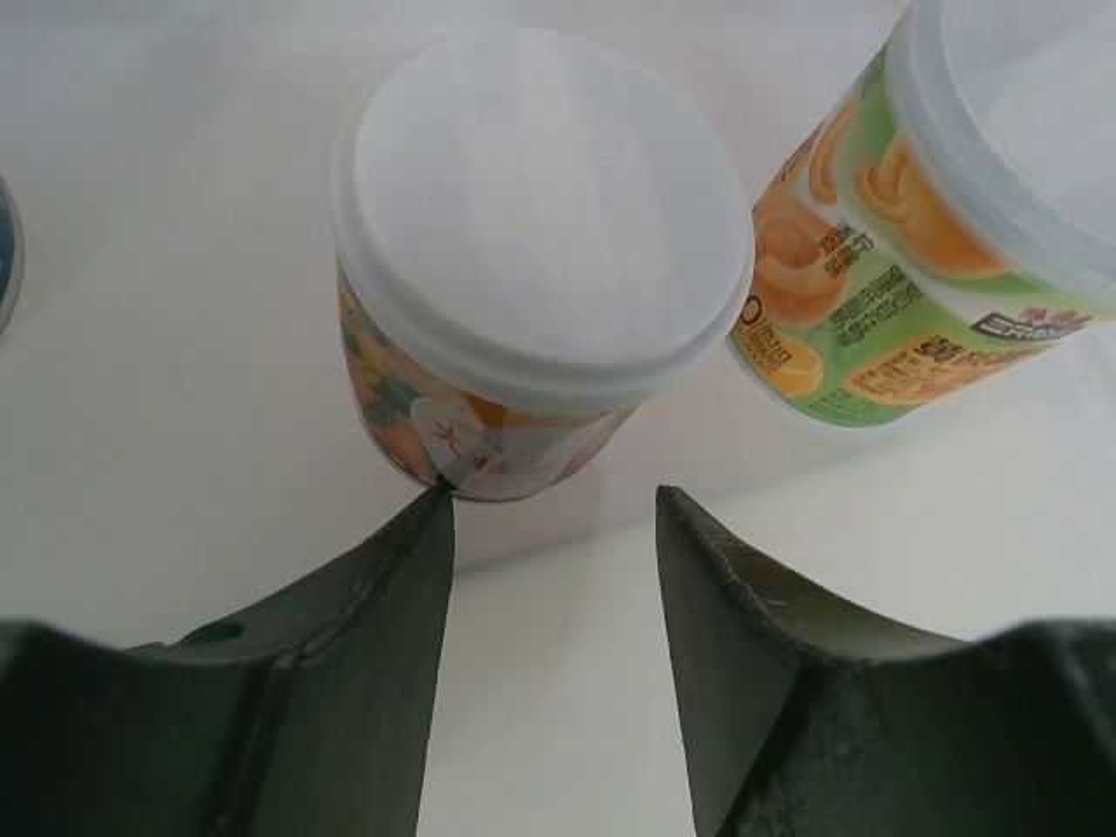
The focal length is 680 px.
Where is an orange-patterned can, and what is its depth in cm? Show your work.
Pixel: (541, 262)
Edges: (370, 101), (645, 398)
Apparent span = √((645 - 370)² + (398 - 101)²) = 405 px
Real span ≈ 5.3 cm
Distance from the camera = focal length · real span / apparent span = 680 · 5.3 / 405 = 8.9 cm
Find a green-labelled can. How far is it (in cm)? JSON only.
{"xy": [942, 192], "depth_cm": 11.7}
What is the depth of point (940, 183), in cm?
11.7
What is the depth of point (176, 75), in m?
0.17
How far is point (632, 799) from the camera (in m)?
0.14
